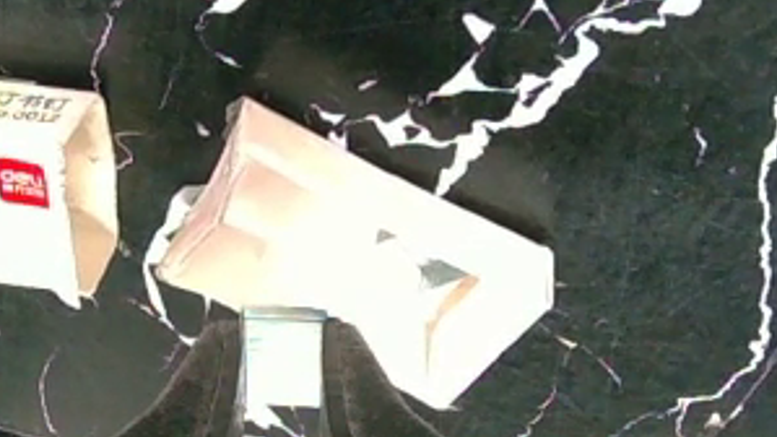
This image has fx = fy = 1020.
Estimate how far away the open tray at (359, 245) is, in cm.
16.3
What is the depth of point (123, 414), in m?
0.214
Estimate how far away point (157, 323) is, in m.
0.193
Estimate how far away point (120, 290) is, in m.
0.188
